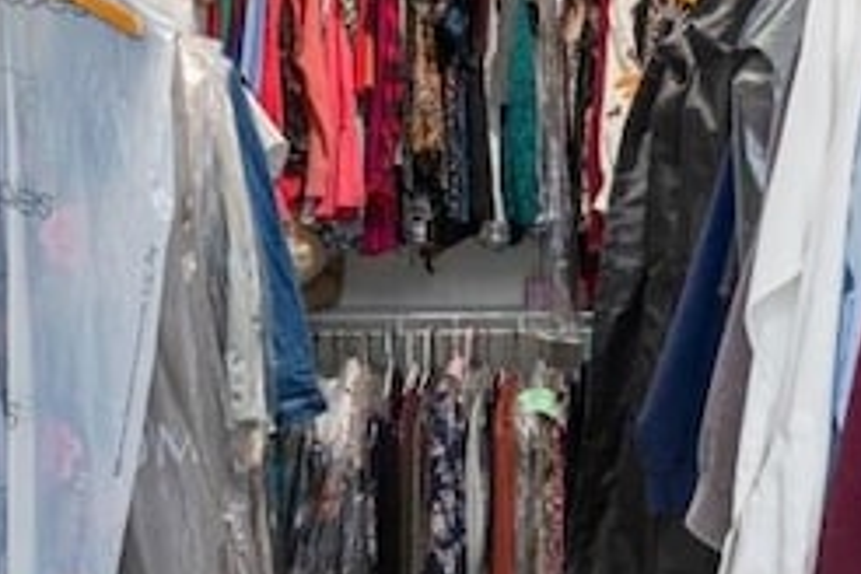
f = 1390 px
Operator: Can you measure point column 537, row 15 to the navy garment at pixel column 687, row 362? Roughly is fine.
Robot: About 1.7 meters.
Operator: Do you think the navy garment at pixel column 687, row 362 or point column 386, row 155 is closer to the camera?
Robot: The navy garment at pixel column 687, row 362.
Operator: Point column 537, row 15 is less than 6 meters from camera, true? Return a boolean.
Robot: True
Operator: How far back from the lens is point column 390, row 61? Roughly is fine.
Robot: About 3.2 meters.
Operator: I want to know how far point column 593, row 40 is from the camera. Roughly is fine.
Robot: About 3.3 meters.
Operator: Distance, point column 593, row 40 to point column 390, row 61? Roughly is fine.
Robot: About 0.5 meters.
